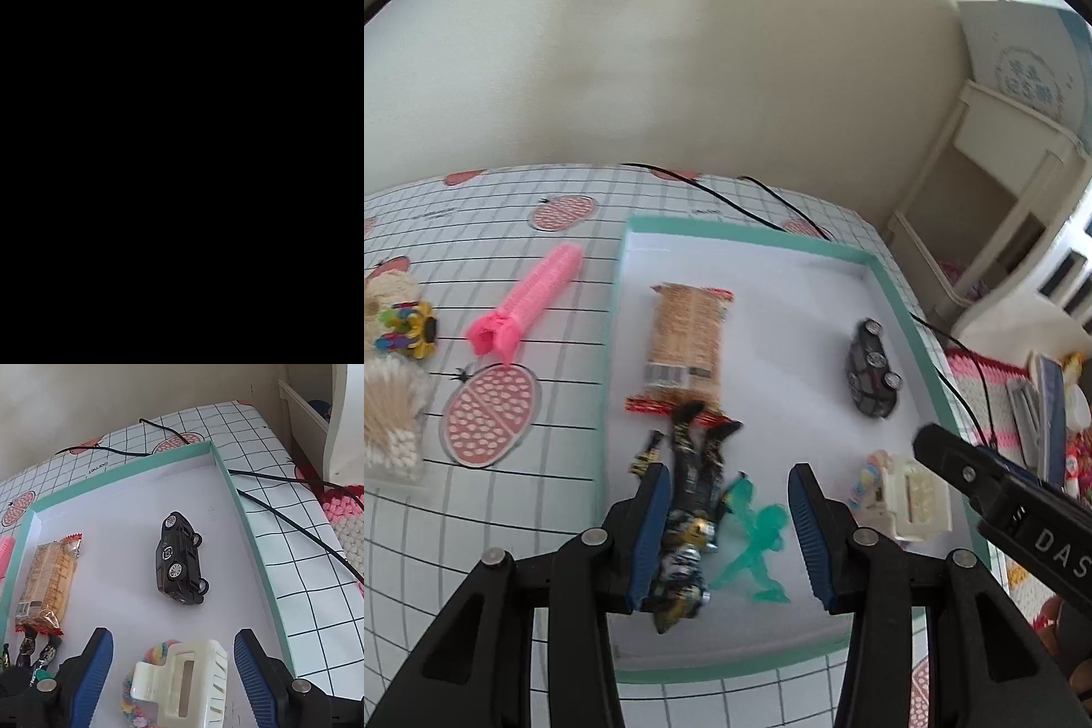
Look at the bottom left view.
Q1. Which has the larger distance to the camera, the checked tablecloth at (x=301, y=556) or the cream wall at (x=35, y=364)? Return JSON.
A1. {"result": "cream wall"}

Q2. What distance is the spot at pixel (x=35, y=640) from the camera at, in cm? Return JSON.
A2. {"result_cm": 18.8}

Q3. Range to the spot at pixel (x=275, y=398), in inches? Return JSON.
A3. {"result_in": 17.1}

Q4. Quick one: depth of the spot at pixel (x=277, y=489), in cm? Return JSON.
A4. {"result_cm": 24.7}

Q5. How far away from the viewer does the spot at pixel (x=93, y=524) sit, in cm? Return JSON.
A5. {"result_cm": 27.3}

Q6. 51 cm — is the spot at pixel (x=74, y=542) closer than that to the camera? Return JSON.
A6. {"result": true}

